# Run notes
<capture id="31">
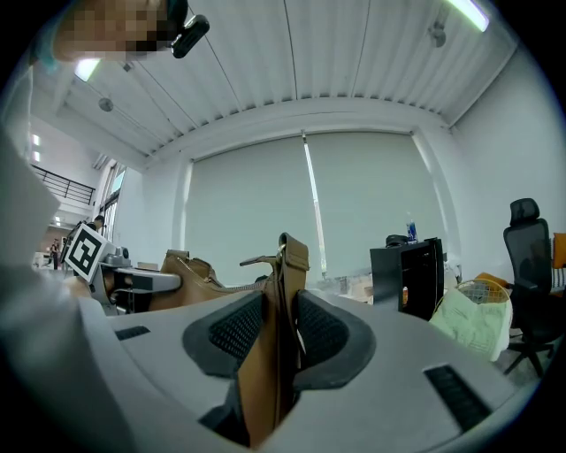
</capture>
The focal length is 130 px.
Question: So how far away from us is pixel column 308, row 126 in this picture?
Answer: approximately 4.9 feet

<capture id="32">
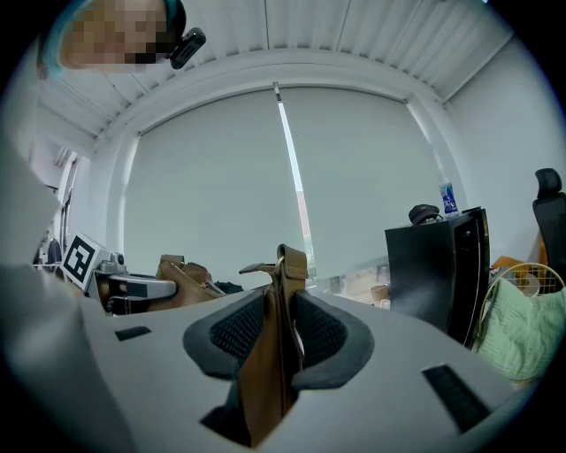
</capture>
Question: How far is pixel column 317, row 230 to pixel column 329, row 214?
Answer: approximately 0.5 feet

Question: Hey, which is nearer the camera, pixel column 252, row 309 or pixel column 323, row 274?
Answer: pixel column 252, row 309

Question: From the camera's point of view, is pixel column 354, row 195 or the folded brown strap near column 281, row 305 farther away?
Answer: pixel column 354, row 195

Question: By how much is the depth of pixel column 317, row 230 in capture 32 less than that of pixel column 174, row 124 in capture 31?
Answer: 1.6 feet

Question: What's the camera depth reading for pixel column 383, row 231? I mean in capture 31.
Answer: approximately 4.0 feet

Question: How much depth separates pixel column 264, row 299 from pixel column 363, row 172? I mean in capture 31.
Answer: approximately 4.2 feet

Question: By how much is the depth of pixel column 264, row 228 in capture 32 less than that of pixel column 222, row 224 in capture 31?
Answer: 2.1 feet

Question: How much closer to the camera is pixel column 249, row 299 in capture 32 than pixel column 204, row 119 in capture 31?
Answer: 4.5 feet

